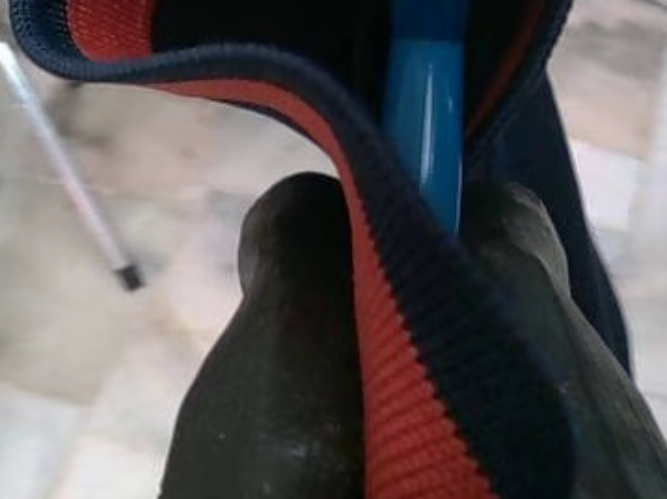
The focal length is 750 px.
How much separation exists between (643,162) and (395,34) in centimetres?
85.8

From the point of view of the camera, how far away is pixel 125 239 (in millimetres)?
948

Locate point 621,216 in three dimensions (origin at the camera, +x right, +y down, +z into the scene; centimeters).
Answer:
(32.3, -3.6, 83.4)

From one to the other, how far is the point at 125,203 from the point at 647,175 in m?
0.652

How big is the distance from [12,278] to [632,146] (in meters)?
0.790

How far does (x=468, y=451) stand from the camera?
0.072m

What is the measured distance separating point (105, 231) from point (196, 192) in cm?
13.7

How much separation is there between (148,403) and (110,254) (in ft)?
0.600

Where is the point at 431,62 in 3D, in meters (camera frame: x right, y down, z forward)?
(0.011, -0.021, 0.082)

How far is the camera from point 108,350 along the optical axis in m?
0.871

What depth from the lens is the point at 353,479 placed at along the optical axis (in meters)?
0.077

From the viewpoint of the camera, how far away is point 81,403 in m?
0.845

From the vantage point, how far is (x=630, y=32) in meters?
0.969

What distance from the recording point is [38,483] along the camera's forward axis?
80.8cm

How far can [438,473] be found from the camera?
7.3cm

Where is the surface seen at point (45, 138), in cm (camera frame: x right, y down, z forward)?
(-32.1, -12.3, 81.4)

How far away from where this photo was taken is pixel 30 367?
88.0cm
